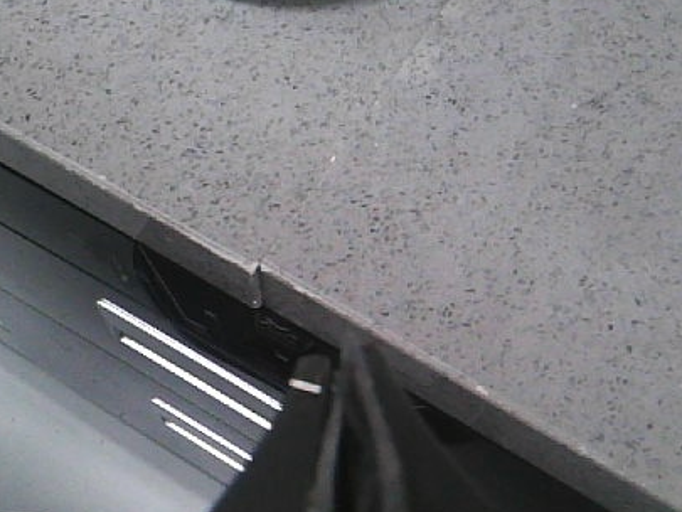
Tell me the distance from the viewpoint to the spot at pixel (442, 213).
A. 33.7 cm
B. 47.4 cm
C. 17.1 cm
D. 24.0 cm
A

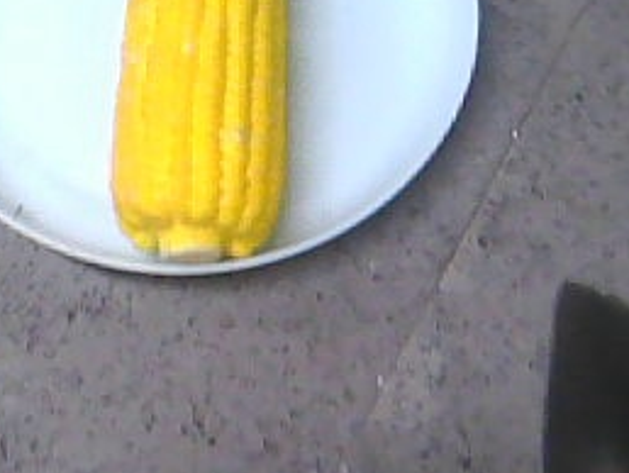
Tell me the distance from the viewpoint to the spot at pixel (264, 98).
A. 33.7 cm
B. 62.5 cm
A

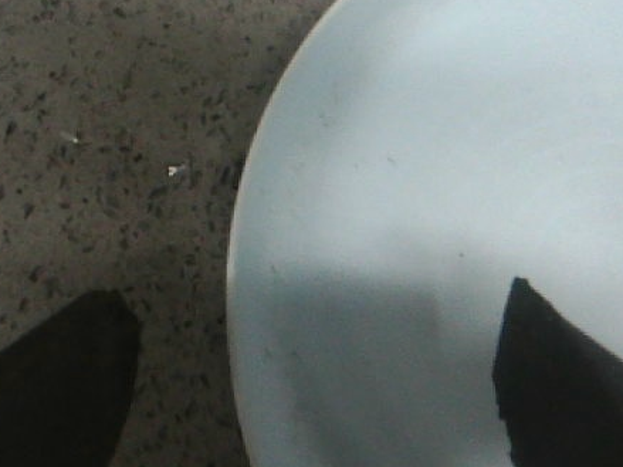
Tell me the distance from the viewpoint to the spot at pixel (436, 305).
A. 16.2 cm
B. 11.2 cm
A

